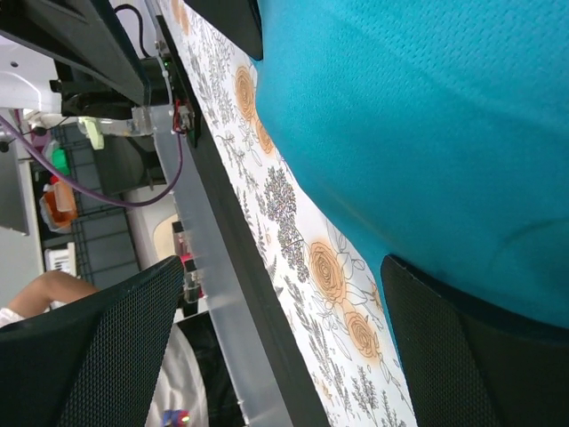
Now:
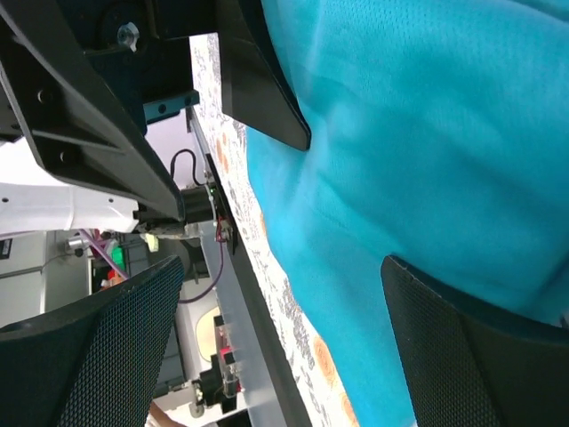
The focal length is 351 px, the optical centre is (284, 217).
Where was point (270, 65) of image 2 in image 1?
out of view
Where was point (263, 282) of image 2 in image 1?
[236, 177]
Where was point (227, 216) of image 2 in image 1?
[187, 99]
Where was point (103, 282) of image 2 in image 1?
[46, 187]
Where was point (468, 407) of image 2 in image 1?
on the gripper
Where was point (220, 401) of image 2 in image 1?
[182, 306]
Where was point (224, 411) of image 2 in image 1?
[185, 315]
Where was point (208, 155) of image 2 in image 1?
[159, 17]
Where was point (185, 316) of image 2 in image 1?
[140, 221]
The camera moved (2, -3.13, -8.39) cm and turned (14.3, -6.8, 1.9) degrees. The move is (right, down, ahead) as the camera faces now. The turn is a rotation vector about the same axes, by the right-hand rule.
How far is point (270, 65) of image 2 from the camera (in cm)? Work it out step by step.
Match in image 1: out of view, so can't triangulate
Depth ~ 19.6 cm
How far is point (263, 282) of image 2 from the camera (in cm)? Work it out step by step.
Match in image 1: (236, 177)
Lens distortion: small
Without the rotation = (236, 177) rotated by (-14.3, 6.8, -1.9) degrees = (278, 266)
Disparity in y = 266 - 282 = -16 px
Pixels from centre = 266 - 217 = 49 px
Depth = (focal length * move down - pixels from centre * move ahead) / disparity = (351 * (-3.13) - 49 * (-8.39)) / (-16) = (-1098.63 - (-411.11)) / (-16) = -687.52 / (-16) = 43.0 cm
